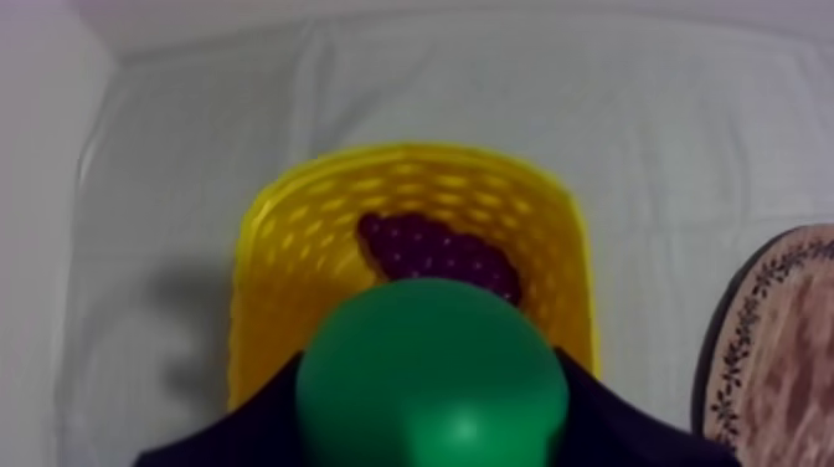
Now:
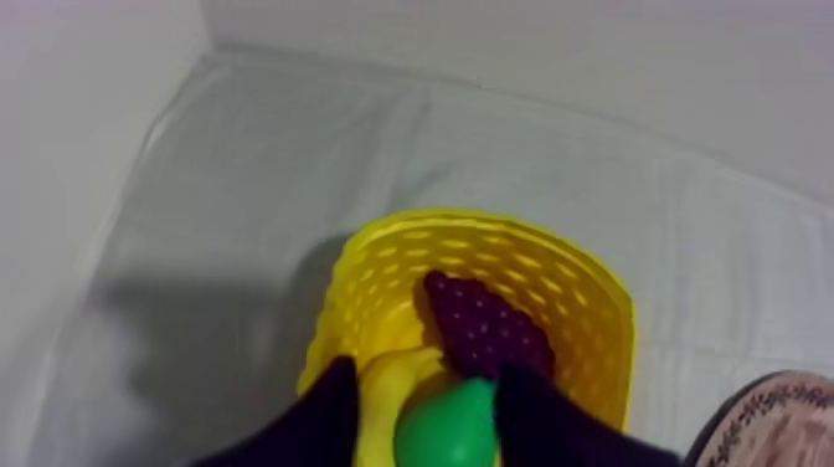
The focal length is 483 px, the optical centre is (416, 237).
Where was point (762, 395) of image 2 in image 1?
[774, 261]
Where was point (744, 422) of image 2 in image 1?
[759, 296]
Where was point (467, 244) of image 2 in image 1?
[380, 180]
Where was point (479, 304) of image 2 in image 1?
[418, 238]
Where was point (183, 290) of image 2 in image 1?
[143, 306]
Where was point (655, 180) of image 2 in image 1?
[598, 52]
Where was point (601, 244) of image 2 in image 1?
[549, 135]
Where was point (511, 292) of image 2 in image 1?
[454, 216]
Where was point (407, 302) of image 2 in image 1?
[352, 253]
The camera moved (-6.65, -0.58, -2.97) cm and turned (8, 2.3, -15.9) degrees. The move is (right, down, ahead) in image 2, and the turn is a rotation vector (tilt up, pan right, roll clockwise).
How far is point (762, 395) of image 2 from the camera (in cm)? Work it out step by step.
Same point in image 1: (774, 261)
Lens distortion: too large to triangulate
Depth by eye ≈ 36.8 cm
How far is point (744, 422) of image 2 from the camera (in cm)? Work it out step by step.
Same point in image 1: (759, 296)
Lens distortion: too large to triangulate
Depth by eye ≈ 35.6 cm
